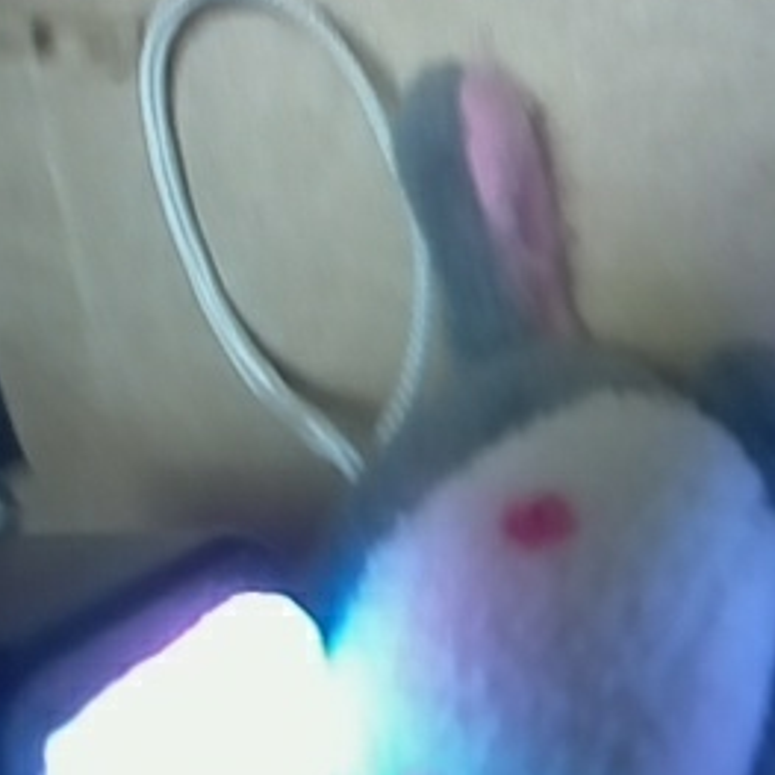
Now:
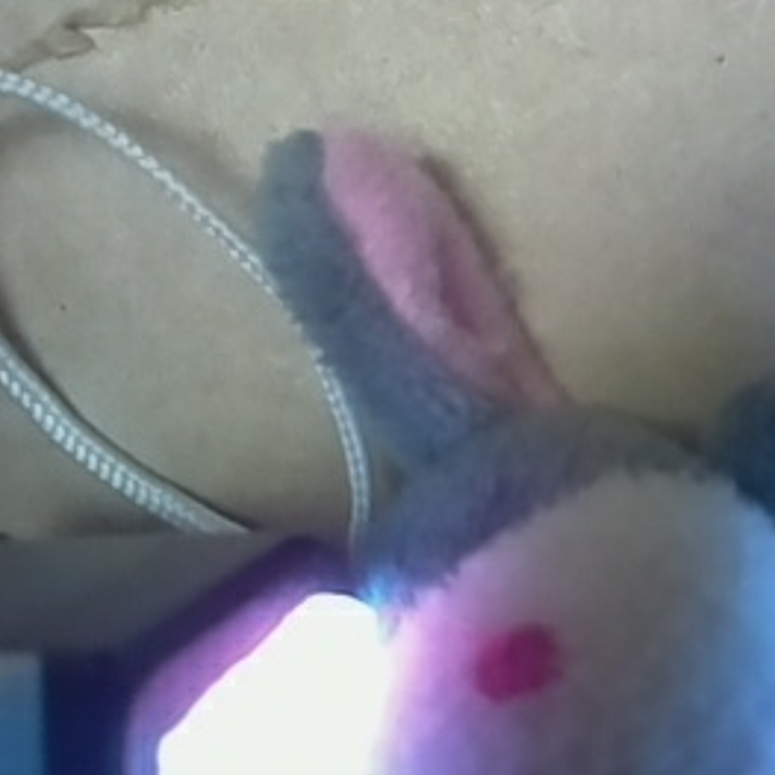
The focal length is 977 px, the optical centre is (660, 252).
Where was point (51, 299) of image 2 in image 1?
[196, 202]
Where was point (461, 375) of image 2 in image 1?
[531, 290]
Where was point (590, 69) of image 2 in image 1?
[657, 50]
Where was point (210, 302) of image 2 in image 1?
[329, 215]
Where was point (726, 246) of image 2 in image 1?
[754, 203]
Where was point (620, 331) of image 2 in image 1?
[662, 265]
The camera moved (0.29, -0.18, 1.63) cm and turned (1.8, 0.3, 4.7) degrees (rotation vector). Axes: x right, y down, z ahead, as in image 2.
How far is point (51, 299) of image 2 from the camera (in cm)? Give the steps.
Match in image 1: (196, 202)
Lens distortion: too large to triangulate
Depth by eye ≈ 7.1 cm
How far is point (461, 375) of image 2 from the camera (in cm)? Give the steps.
Match in image 1: (531, 290)
Lens distortion: small
With the camera's turn undone = (531, 290) rotated by (-1.8, -0.3, -4.7) degrees = (530, 331)
Disparity in x = 530 − 461 = 69 px
Pixels from centre = 530 − 660 = -130 px
Depth = (focal length × move right − pixels from centre × move ahead) ÷ disparity = (977 × 0.29 − (-130) × 1.63) ÷ 69 = (283.33 − (-211.9)) ÷ 69 = 495.23 ÷ 69 = 7.2 cm
